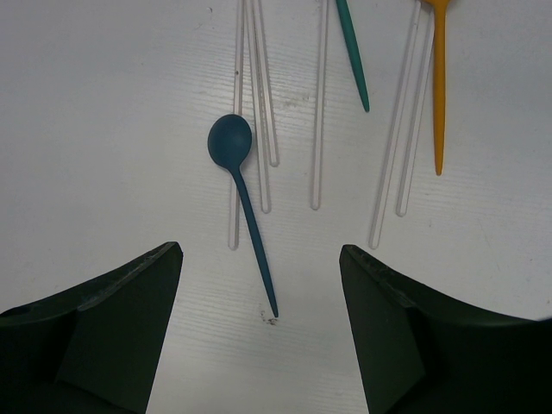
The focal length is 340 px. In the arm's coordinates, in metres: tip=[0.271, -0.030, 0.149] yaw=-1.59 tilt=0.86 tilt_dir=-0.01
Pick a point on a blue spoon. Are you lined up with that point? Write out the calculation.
Blue spoon: pixel (228, 142)
Spot straight below the gripper: (269, 228)
Gap right in the picture ~ -0.031 m
Gap up in the picture ~ 0.069 m
Picture right, in the arm's axes = (cos(yaw), sin(yaw)) = (cos(-1.59), sin(-1.59)) = (-0.019, -1.000)
Picture up, in the arm's axes = (-sin(yaw), cos(yaw)) = (1.000, -0.019)
Move = gap right * picture right + gap up * picture up = -0.031 * (-0.019, -1.000) + 0.069 * (1.000, -0.019) = (0.070, 0.030) m
Target = tip + move = (0.271, -0.030) + (0.070, 0.030) = (0.341, 0.000) m
Distance to move = sqrt(0.070**2 + 0.030**2) = 0.076 m
Lined up (within 0.02 m)? 0.076 >= 0.02, so no
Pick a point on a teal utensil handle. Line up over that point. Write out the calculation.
Teal utensil handle: pixel (246, 203)
Spot straight below the gripper: (269, 228)
Gap right in the picture ~ -0.019 m
Gap up in the picture ~ 0.022 m
Picture right, in the arm's axes = (cos(yaw), sin(yaw)) = (cos(-1.59), sin(-1.59)) = (-0.019, -1.000)
Picture up, in the arm's axes = (-sin(yaw), cos(yaw)) = (1.000, -0.019)
Move = gap right * picture right + gap up * picture up = -0.019 * (-0.019, -1.000) + 0.022 * (1.000, -0.019) = (0.022, 0.019) m
Target = tip + move = (0.271, -0.030) + (0.022, 0.019) = (0.293, -0.011) m
Distance to move = sqrt(0.022**2 + 0.019**2) = 0.029 m
Lined up before the move (within 0.02 m)? 0.029 >= 0.02, so no
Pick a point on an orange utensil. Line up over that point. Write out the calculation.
Orange utensil: pixel (440, 32)
Spot straight below the gripper: (269, 228)
Gap right in the picture ~ 0.136 m
Gap up in the picture ~ 0.157 m
Picture right, in the arm's axes = (cos(yaw), sin(yaw)) = (cos(-1.59), sin(-1.59)) = (-0.019, -1.000)
Picture up, in the arm's axes = (-sin(yaw), cos(yaw)) = (1.000, -0.019)
Move = gap right * picture right + gap up * picture up = 0.136 * (-0.019, -1.000) + 0.157 * (1.000, -0.019) = (0.154, -0.139) m
Target = tip + move = (0.271, -0.030) + (0.154, -0.139) = (0.425, -0.169) m
Distance to move = sqrt(0.154**2 + (-0.139)**2) = 0.207 m
Lined up before the move (within 0.02 m)? 0.207 >= 0.02, so no
